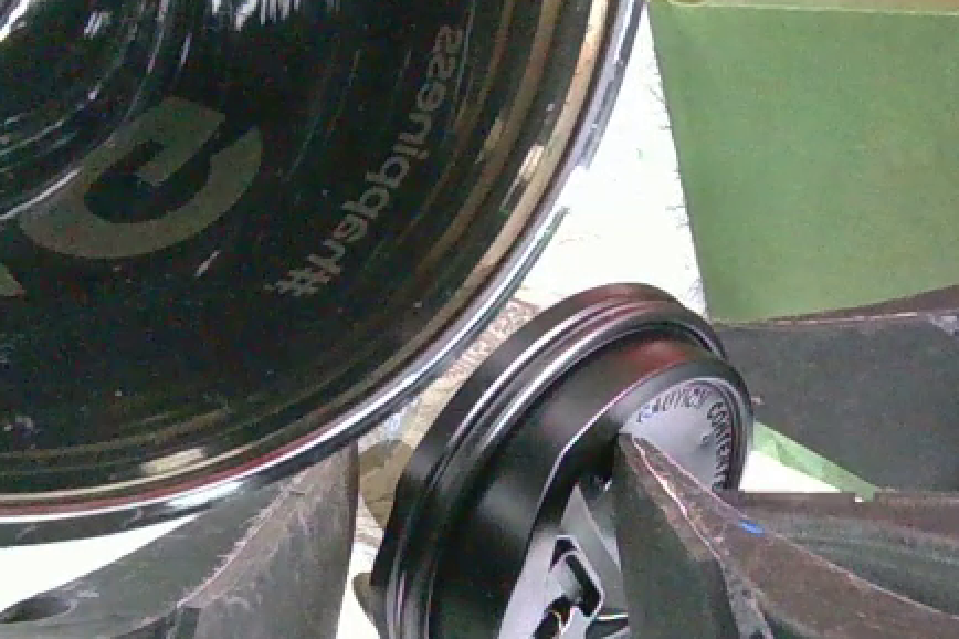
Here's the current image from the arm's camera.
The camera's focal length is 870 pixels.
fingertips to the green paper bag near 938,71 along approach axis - 0.104 m
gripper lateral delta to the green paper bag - 0.109 m to the right
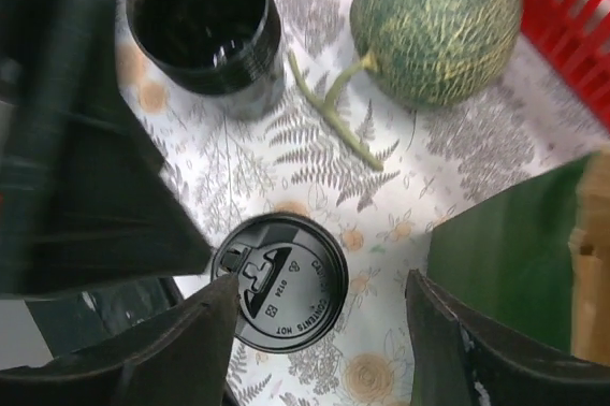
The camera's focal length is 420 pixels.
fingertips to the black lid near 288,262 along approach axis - 0.071 m
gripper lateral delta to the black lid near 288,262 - 0.022 m to the left
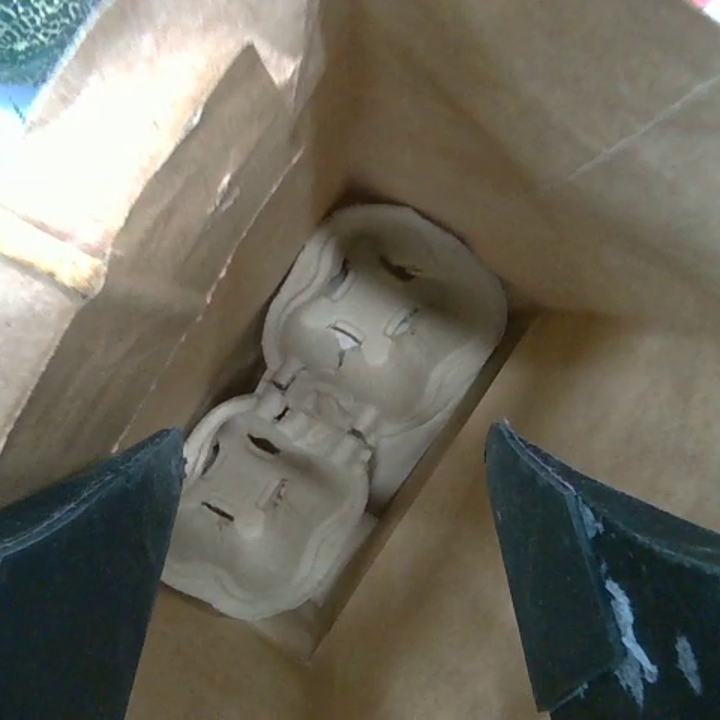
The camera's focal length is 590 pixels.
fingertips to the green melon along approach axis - 0.202 m
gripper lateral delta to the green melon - 0.152 m to the left
